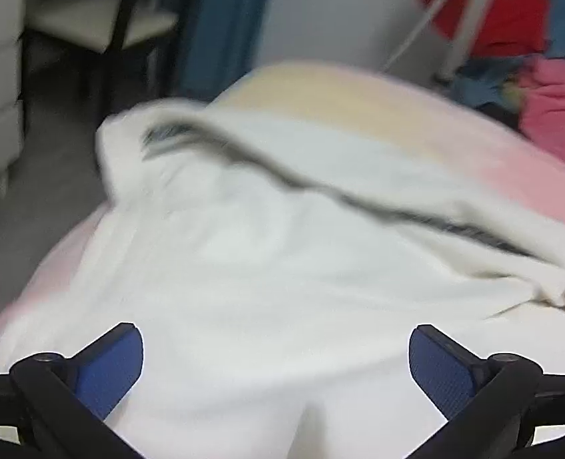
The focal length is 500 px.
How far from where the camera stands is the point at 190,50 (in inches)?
74.38

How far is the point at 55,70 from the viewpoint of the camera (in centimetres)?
189.4

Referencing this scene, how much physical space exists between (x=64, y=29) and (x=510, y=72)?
55.01 inches

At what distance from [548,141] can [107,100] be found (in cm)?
129.6

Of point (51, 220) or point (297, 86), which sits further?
point (51, 220)

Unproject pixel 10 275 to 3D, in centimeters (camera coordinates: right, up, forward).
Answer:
(-67.9, -11.9, 110.7)

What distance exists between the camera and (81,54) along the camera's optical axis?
126.5 centimetres

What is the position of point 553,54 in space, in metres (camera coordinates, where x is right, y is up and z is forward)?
(0.931, 0.592, 1.441)

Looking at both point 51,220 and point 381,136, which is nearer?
point 381,136

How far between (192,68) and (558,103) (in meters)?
1.392

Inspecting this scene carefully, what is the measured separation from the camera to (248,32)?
1.822 metres

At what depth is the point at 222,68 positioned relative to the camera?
6.308 ft

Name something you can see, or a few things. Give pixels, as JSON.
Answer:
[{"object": "white garment", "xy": [272, 255]}]

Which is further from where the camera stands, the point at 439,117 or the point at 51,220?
the point at 51,220

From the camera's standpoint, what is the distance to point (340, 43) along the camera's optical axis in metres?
1.829

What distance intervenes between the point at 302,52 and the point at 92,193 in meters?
1.006

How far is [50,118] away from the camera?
5.372 ft

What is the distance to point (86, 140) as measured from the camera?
1.605 meters
